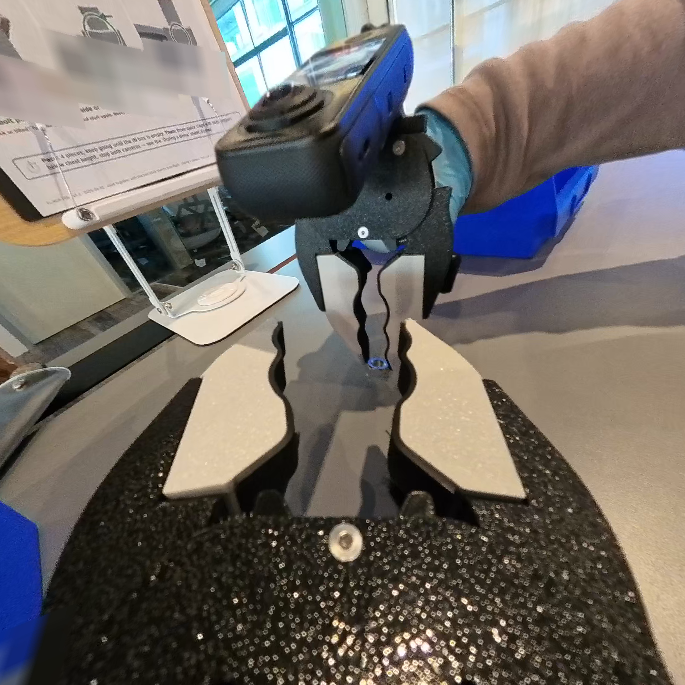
1. Pixel (163,213) vs pixel (627,267): is the first one nearer the camera? (yes/no)
No
2. Report the depth value at pixel (426,30).
3176 mm
3. Give me the depth of pixel (287,247).
581 mm
4. Say the depth of pixel (47,300).
2790 mm
5. Tell me the distance from the viewpoint to pixel (659,34).
150 mm
6. Estimate depth: pixel (347,55).
106 mm
7. How far would I have to move to get from pixel (347,55) to pixel (287,247) in a straight line?
496 mm
